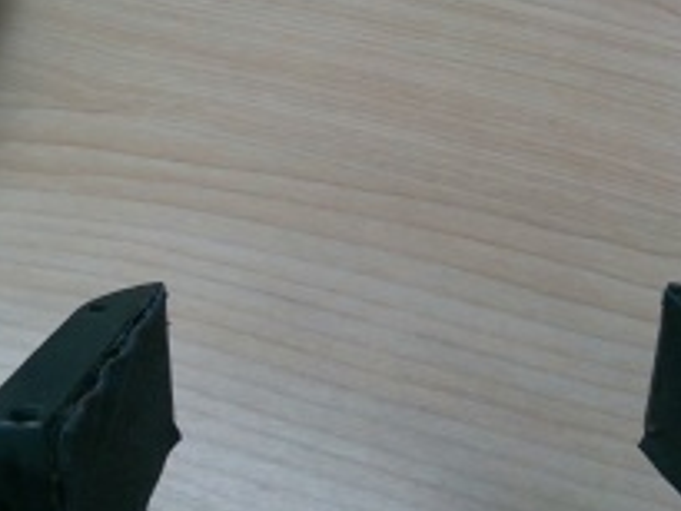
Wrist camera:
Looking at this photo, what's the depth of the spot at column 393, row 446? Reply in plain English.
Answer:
In camera coordinates, the spot at column 393, row 446 has a depth of 14.0 centimeters.
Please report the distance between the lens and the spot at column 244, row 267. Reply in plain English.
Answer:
Seen from the camera, the spot at column 244, row 267 lies at a depth of 16.8 centimeters.
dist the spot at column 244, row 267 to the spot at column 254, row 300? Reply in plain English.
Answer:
The spot at column 244, row 267 and the spot at column 254, row 300 are 1.0 centimeters apart.
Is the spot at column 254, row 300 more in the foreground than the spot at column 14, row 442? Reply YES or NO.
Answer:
NO
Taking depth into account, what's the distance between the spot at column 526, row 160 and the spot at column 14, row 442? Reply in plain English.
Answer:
The 3D distance between the spot at column 526, row 160 and the spot at column 14, row 442 comes to 14.7 centimeters.
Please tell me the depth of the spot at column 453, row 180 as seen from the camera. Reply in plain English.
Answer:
Relative to the camera, the spot at column 453, row 180 sits at a depth of 18.0 centimeters.
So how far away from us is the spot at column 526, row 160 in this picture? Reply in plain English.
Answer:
From the lens, the spot at column 526, row 160 is about 18.2 centimeters away.
